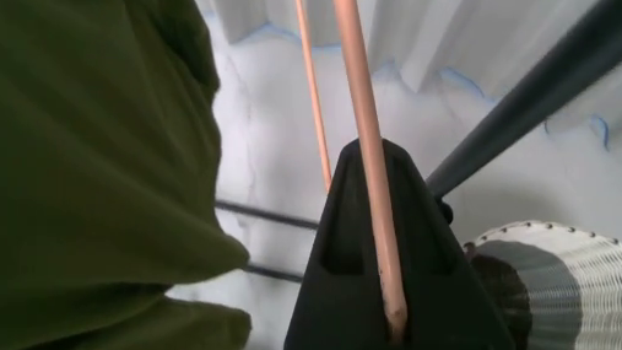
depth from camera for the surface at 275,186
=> 1156mm
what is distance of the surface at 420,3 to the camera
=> 879mm
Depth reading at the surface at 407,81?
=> 1178mm
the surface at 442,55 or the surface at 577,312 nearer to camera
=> The surface at 577,312
